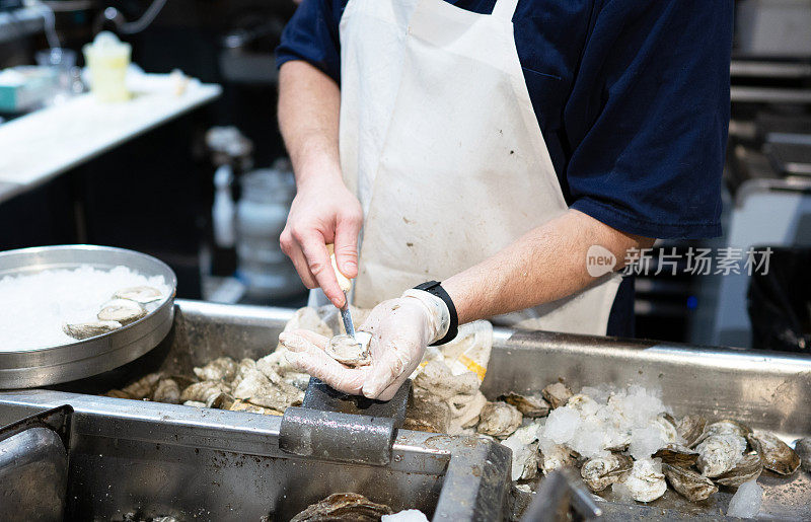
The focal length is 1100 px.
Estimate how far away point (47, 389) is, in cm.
136.6
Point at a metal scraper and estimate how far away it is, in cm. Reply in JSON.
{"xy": [346, 290], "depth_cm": 148.8}
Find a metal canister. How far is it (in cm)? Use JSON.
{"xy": [266, 233], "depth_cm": 343.0}
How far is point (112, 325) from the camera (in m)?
1.382
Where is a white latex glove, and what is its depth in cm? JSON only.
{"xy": [386, 347], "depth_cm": 130.1}
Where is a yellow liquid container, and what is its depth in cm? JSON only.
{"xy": [107, 67], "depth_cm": 293.4}
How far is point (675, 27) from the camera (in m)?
1.386
